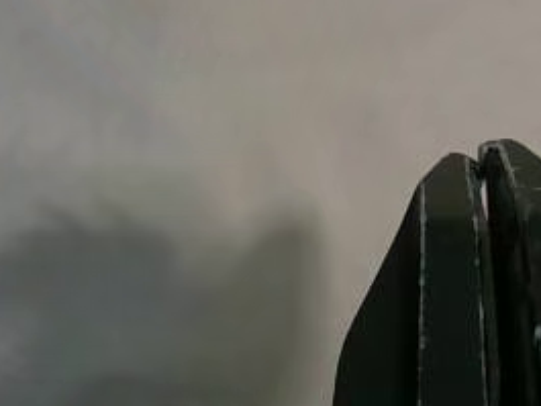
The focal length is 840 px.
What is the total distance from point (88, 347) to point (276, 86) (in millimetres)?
87

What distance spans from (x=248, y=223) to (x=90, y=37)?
7.6 centimetres

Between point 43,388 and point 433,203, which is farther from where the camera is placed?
point 43,388

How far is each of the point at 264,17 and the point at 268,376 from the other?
0.102 meters

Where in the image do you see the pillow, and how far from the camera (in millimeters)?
[170,113], 242 millimeters

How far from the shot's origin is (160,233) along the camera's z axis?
0.237 meters

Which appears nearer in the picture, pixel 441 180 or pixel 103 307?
pixel 441 180

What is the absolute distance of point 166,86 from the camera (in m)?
0.244

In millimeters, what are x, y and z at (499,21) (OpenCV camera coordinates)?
(72, -57, 250)

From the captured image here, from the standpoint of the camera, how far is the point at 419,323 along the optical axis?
7.6 cm

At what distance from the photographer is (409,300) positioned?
0.270 ft

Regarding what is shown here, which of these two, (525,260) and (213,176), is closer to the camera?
(525,260)

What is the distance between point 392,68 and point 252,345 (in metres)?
0.088

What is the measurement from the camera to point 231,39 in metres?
0.245

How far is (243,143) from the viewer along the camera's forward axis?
237 mm

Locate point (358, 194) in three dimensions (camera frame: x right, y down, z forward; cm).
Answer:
(2.5, -0.2, 23.4)

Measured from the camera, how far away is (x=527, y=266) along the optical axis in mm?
78

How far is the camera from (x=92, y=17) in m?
0.257
